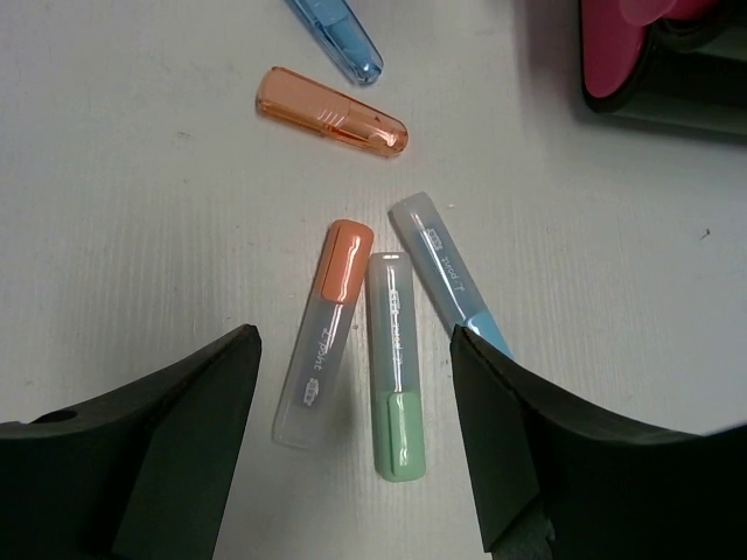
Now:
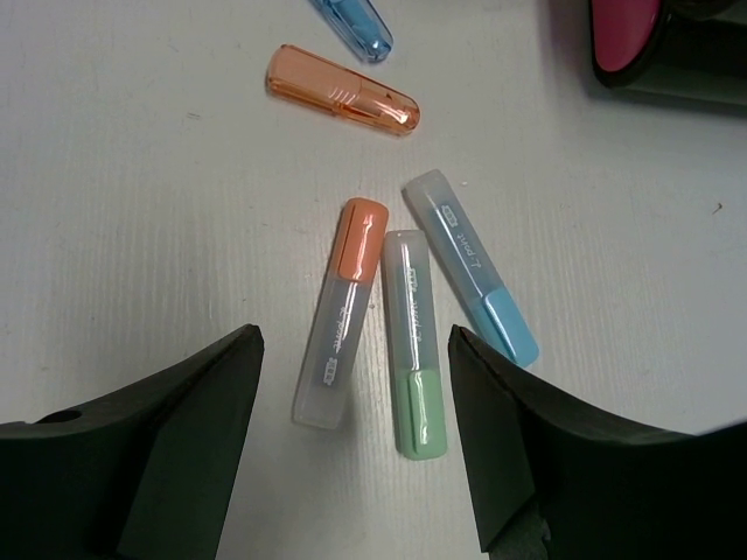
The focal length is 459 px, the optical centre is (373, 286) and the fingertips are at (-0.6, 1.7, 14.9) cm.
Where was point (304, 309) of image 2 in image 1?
[288, 328]
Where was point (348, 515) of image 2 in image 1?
[326, 534]
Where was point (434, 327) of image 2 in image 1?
[416, 349]
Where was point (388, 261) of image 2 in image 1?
[372, 282]
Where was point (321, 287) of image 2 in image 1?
[305, 307]
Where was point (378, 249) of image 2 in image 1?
[363, 270]
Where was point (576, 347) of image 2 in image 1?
[559, 370]
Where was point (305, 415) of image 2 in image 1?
[285, 435]
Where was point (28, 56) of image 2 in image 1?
[23, 74]
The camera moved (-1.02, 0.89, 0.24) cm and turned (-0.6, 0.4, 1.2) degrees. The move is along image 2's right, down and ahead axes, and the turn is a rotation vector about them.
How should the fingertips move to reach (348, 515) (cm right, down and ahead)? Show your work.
Match in image 1: (326, 534)
Lens distortion: small
With the camera's turn undone = (326, 534) rotated by (0.6, -0.4, -1.2) degrees = (328, 529)
Shift in x = 328 - 348 = -20 px
Pixels from centre = 328 - 373 = -45 px
Depth = (focal length · move right - pixels from centre · move ahead) / shift = (459 · (-1.02) - (-45) · 0.24) / (-20) = (-468.18 - (-10.8)) / (-20) = -457.38 / (-20) = 22.9 cm
Right of the camera = (x - centre x) · depth / focal length = (348 - 373) · 22.9 / 459 = -1.2 cm
Down from the camera = (y - centre y) · depth / focal length = (515 - 286) · 22.9 / 459 = 11.4 cm
From the fingertips = (right, down, depth) - fingertips = (-1.2, 11.4, 22.9) - (-0.6, 1.7, 14.9) = (-0.6, 9.7, 8.0) cm
Between the fingers? no
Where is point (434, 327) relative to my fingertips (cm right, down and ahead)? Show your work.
Match in image 1: (416, 349)
Lens distortion: small
With the camera's turn undone = (416, 349) rotated by (0.6, -0.4, -1.2) degrees = (414, 343)
Shift in x = 414 - 434 = -20 px
Pixels from centre = 414 - 373 = 41 px
Depth = (focal length · move right - pixels from centre · move ahead) / shift = (459 · (-1.02) - 41 · 0.24) / (-20) = (-468.18 - 9.84) / (-20) = -478.02 / (-20) = 23.9 cm
Right of the camera = (x - centre x) · depth / focal length = (434 - 373) · 23.9 / 459 = 3.2 cm
Down from the camera = (y - centre y) · depth / focal length = (327 - 286) · 23.9 / 459 = 2.1 cm
From the fingertips = (right, down, depth) - fingertips = (3.2, 2.1, 23.9) - (-0.6, 1.7, 14.9) = (3.8, 0.4, 9.0) cm
Between the fingers? no
